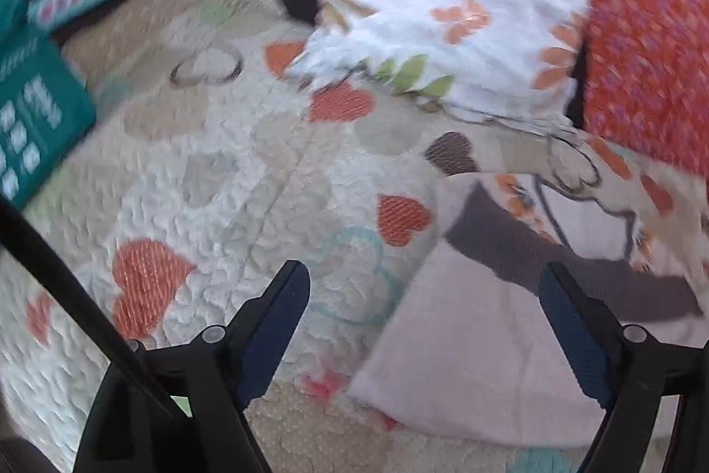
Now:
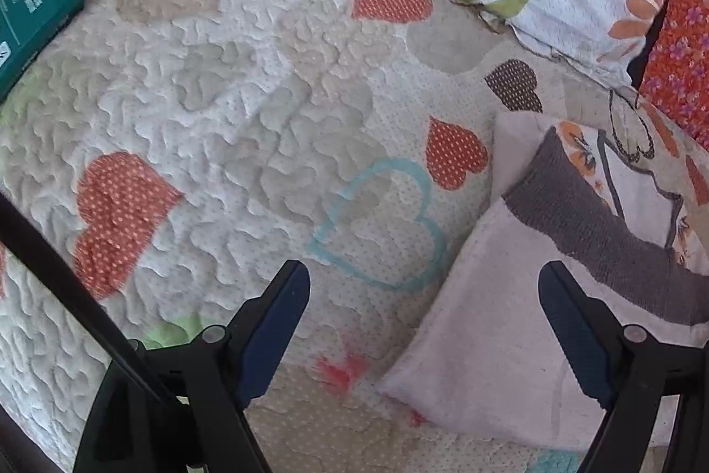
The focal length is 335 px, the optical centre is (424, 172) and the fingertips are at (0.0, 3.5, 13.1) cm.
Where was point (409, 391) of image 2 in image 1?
[379, 400]
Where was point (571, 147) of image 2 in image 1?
[508, 194]
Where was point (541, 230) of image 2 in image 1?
[479, 264]
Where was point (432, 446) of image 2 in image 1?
[406, 447]
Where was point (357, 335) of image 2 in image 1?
[332, 358]
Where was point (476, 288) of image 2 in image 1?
[427, 315]
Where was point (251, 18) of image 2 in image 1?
[230, 134]
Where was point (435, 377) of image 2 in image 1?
[400, 388]
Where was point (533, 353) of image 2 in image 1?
[485, 364]
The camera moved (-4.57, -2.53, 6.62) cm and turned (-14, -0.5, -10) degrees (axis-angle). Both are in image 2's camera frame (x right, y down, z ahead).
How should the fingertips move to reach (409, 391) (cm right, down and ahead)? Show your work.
In image 1: (379, 400)
Lens distortion: large, but it has little effect on this depth
With the camera's turn undone = (379, 400) rotated by (14, 0.5, 10) degrees = (359, 286)
Shift in y = 286 - 391 = -105 px
Pixels from centre = 286 - 172 = 114 px
Depth = (focal length * move down - pixels from centre * move ahead) / shift = (335 * (-2.53) - 114 * 6.62) / (-105) = (-847.55 - 754.68) / (-105) = -1602.23 / (-105) = 15.3 cm
Right of the camera: about -0.8 cm
Down from the camera: about 11.8 cm
Offset = (right, down, depth) - fingertips = (-0.8, 11.8, 15.3) - (0.0, 3.5, 13.1) = (-0.8, 8.3, 2.2) cm
Is that point where the fingertips would close? no
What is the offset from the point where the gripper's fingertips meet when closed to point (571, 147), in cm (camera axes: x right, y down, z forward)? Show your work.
In image 1: (508, 194)
Lens distortion: too large to triangulate
Depth: about 31.9 cm
Right of the camera: about 15.1 cm
Down from the camera: about -2.7 cm
Offset = (right, down, depth) - fingertips = (15.1, -2.7, 31.9) - (0.0, 3.5, 13.1) = (15.1, -6.2, 18.8) cm
Is that point where the fingertips would close? no
